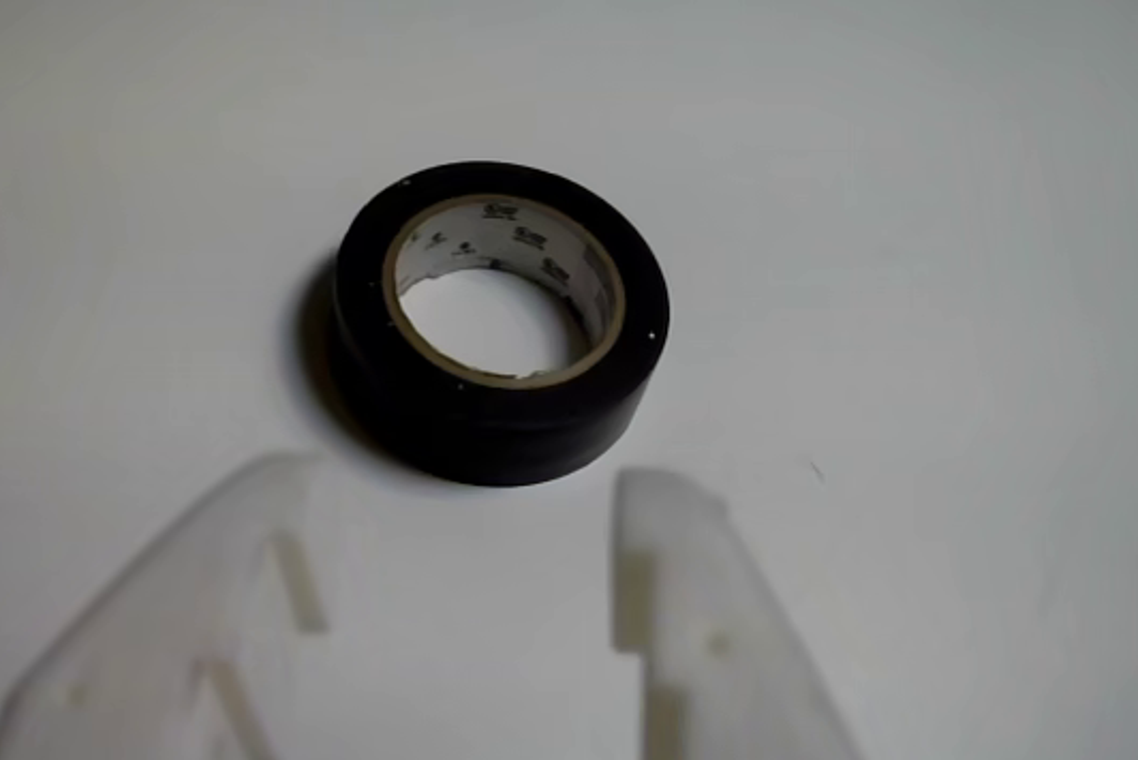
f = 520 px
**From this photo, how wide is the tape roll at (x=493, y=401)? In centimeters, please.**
15 cm, roughly.

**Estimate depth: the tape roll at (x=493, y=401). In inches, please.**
It's about 8 in away.

